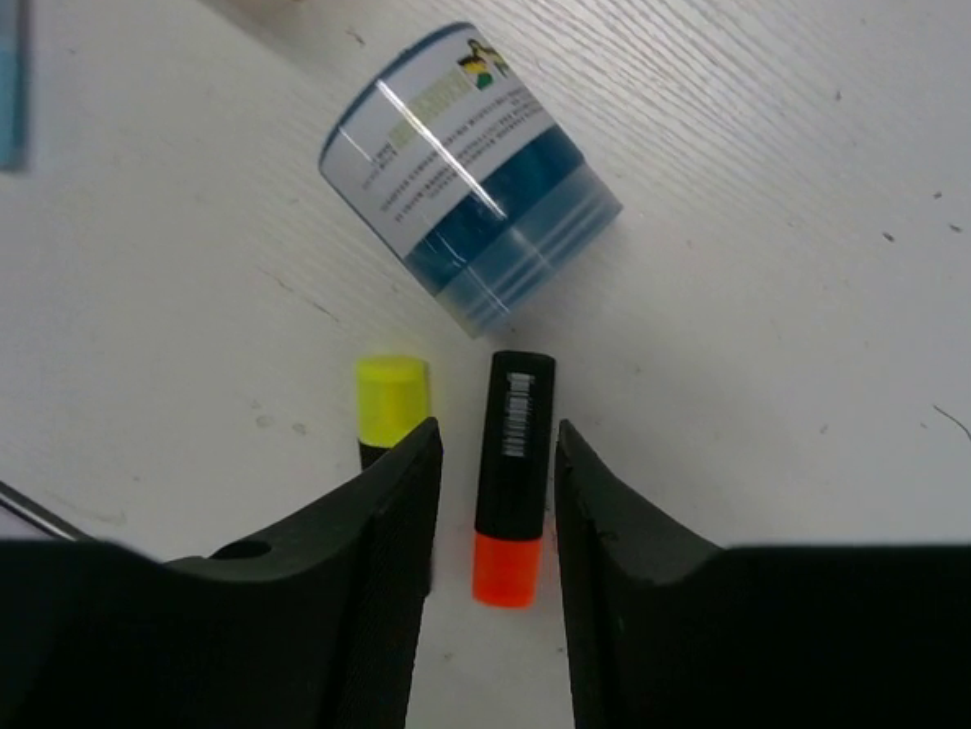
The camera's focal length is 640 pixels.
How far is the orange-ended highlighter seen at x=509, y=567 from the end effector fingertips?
The distance from the fingertips to the orange-ended highlighter seen at x=509, y=567 is 4.9 in.
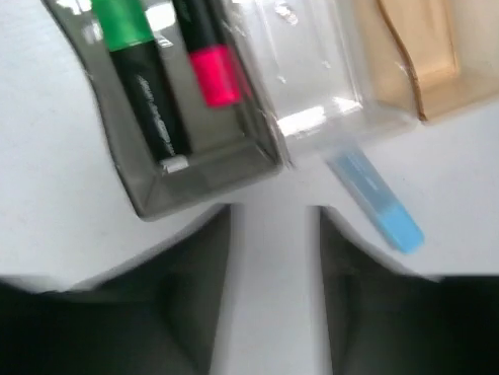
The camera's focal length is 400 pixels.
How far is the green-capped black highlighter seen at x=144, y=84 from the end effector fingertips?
The distance from the fingertips to the green-capped black highlighter seen at x=144, y=84 is 5.1 in.
